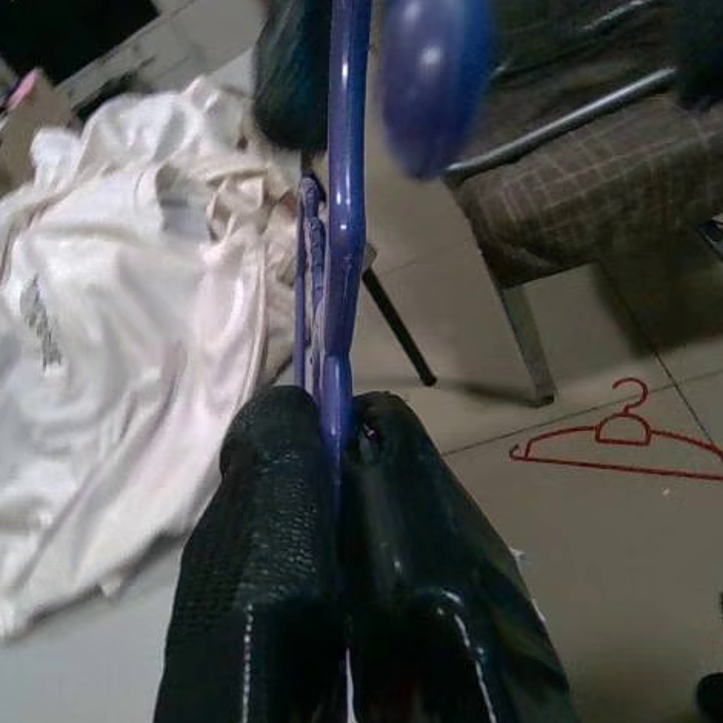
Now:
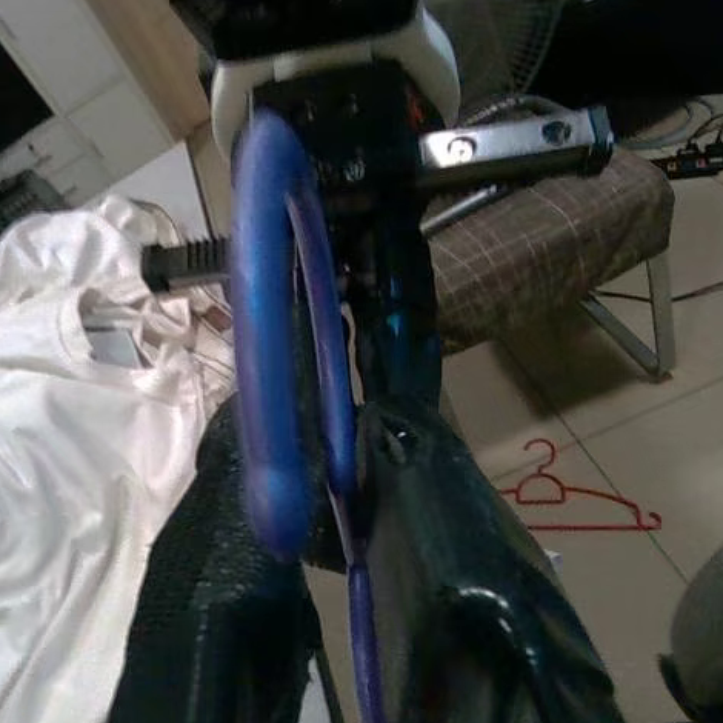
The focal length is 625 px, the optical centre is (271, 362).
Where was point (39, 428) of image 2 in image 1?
[109, 289]
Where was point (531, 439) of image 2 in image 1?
[622, 377]
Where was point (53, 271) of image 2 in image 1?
[136, 149]
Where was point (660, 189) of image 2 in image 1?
out of view
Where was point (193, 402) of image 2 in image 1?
[254, 273]
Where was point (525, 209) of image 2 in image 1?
[648, 120]
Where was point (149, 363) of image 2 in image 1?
[218, 237]
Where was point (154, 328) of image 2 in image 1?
[226, 204]
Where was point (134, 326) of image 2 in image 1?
[207, 203]
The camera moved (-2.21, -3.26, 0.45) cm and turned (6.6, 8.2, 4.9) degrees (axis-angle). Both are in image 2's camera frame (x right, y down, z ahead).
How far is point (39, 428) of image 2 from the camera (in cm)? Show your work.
Same point in image 1: (109, 289)
Lens distortion: small
Corrected for the turn = (109, 289) rotated by (-6.6, -8.2, -4.9) degrees = (8, 378)
Disparity in y = 378 - 428 = -50 px
Pixels from centre = 378 - 362 = 16 px
Depth = (focal length * move down - pixels from centre * move ahead) / disparity = (625 * (-3.26) - 16 * 0.45) / (-50) = (-2037.5 - 7.2) / (-50) = -2044.7 / (-50) = 40.9 cm
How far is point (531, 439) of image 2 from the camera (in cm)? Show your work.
Same point in image 1: (622, 377)
Lens distortion: small
Corrected for the turn = (622, 377) rotated by (-6.6, -8.2, -4.9) degrees = (517, 421)
Disparity in y = 421 - 439 = -18 px
Pixels from centre = 421 - 362 = 59 px
Depth = (focal length * move down - pixels from centre * move ahead) / disparity = (625 * (-3.26) - 59 * 0.45) / (-18) = (-2037.5 - 26.55) / (-18) = -2064.05 / (-18) = 114.7 cm
